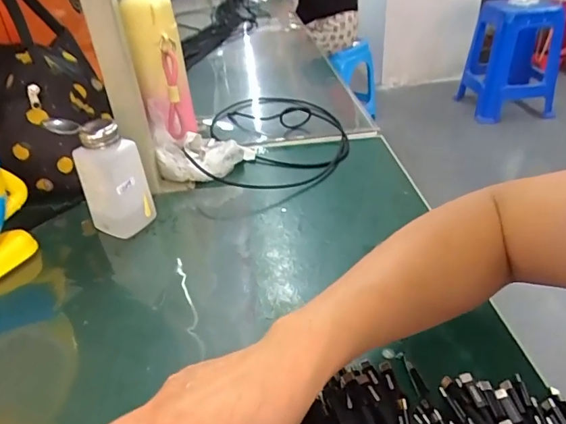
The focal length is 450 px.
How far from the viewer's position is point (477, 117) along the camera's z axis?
2.485 metres

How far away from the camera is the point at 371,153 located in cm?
63.1

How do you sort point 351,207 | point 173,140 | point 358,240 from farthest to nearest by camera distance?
point 173,140, point 351,207, point 358,240

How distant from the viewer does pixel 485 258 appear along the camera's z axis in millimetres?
319

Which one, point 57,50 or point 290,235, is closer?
point 290,235

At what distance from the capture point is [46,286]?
1.701 feet

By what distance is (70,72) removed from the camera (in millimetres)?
605

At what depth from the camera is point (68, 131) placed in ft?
1.476

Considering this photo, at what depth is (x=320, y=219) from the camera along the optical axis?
519 mm

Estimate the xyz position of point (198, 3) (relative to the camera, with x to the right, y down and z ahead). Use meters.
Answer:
(-0.440, -1.084, 2.330)

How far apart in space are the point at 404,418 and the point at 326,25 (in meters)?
2.009

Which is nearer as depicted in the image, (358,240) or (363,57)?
(358,240)

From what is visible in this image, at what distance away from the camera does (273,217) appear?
0.522 meters

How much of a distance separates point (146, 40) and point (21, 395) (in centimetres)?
47.1

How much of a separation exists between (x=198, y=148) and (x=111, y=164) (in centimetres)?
17.1

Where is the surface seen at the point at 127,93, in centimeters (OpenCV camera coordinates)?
(-18.0, -13.8, 52.4)

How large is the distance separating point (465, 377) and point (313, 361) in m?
0.130

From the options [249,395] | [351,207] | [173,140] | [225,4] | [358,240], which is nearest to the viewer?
[249,395]

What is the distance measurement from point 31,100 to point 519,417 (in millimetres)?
561

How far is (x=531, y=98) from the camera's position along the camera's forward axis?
256.1 cm

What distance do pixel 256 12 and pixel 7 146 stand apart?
1241mm

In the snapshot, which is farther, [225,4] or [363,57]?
[363,57]

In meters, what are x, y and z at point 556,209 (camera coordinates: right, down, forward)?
(0.179, -0.002, 0.299)
